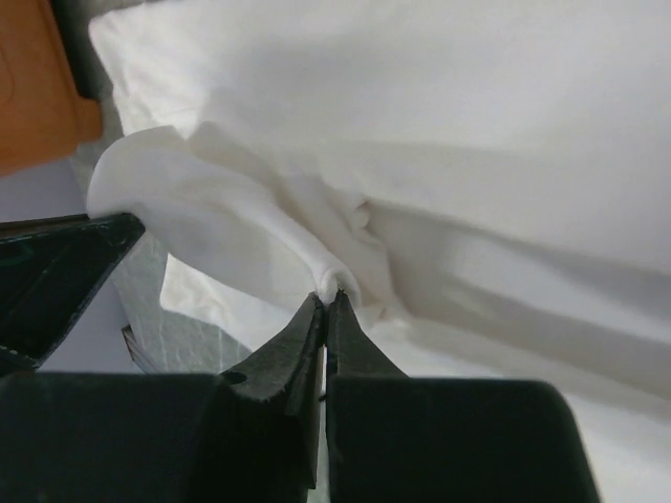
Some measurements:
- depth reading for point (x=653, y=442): 14.3 centimeters
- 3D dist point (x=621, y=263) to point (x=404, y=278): 8.9 centimeters
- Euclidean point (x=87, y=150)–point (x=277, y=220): 42.5 centimeters
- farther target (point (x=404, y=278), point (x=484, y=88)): point (x=404, y=278)
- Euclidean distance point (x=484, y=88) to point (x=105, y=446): 14.3 centimeters
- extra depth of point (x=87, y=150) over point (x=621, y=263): 35.3 centimeters
